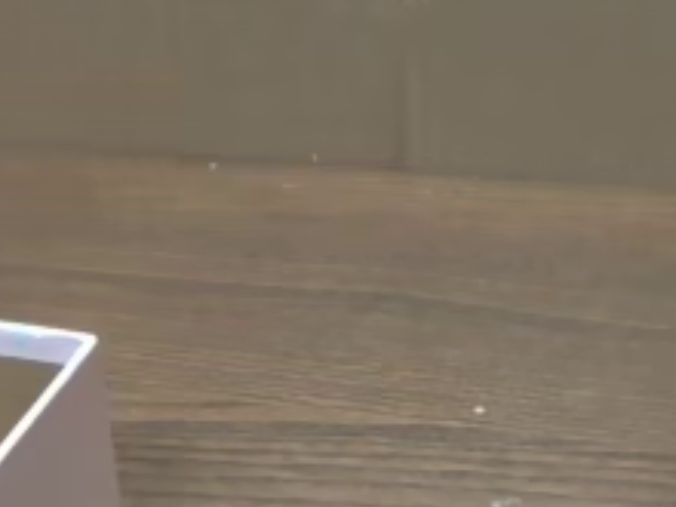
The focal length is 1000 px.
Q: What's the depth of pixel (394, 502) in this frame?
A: About 37.7 cm
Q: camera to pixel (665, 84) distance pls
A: About 57.6 cm
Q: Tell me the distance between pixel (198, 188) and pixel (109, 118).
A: About 9.0 cm
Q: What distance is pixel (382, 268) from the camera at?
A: About 53.3 cm
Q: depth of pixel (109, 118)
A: About 66.9 cm
